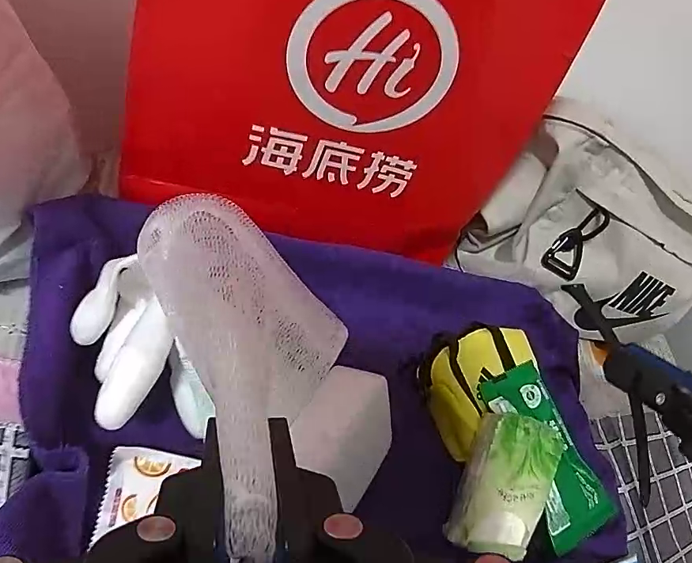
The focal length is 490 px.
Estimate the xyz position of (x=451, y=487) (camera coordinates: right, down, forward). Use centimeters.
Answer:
(6.6, 11.7, 26.2)

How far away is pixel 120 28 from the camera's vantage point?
0.263m

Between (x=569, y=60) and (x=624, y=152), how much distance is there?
109 millimetres

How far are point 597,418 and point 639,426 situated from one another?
0.540 feet

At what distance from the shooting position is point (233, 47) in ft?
0.662

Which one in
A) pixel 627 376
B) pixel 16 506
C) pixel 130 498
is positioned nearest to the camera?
pixel 16 506

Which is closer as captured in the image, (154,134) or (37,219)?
(37,219)

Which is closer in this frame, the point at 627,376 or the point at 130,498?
the point at 130,498

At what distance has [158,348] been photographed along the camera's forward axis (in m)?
0.184

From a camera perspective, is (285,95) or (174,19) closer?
(174,19)

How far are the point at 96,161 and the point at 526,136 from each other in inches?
10.14

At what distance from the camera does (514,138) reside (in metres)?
0.270

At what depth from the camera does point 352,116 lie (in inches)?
9.47

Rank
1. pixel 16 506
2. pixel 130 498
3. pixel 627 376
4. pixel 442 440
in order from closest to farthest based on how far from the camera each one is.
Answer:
pixel 16 506 < pixel 130 498 < pixel 627 376 < pixel 442 440

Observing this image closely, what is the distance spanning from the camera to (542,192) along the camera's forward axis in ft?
1.092

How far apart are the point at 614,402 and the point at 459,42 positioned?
1.131 ft

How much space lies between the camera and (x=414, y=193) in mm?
289

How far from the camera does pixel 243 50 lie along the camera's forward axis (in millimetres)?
204

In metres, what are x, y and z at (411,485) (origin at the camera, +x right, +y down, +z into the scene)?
(0.040, 0.112, 0.254)

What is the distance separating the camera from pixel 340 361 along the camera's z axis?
28.6cm

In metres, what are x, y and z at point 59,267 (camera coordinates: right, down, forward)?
(-0.140, -0.009, 0.210)

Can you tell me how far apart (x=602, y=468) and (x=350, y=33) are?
305 millimetres

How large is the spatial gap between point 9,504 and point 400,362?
234mm
